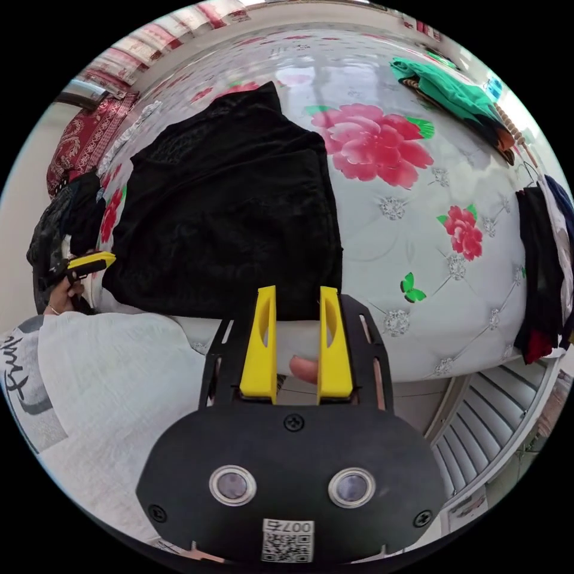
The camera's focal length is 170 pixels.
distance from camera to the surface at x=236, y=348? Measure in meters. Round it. 0.08 meters
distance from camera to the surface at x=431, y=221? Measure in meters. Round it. 0.15 meters
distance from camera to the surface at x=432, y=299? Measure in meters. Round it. 0.15 meters
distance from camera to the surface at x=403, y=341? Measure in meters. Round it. 0.16 meters
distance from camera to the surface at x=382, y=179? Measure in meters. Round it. 0.16 meters
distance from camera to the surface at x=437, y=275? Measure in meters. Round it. 0.15 meters
